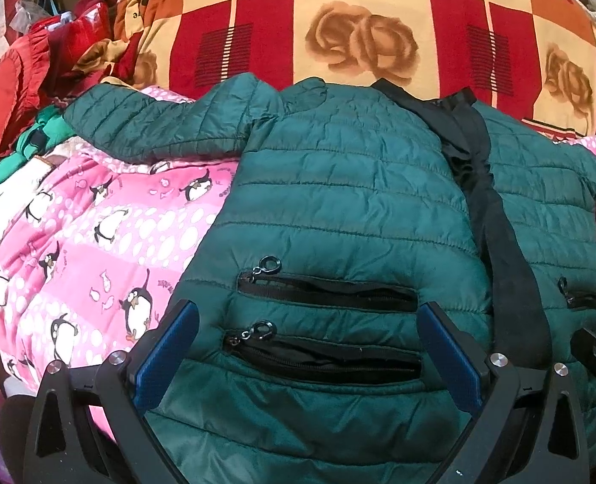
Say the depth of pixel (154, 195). Close to 10.7in.
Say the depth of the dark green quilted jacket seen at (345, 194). Close to 7.9in.
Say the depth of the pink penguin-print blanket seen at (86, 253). Close to 8.6in.
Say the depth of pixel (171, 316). Close to 3.7in.
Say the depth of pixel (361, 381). Close to 4.7in.
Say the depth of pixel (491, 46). Close to 11.3in.
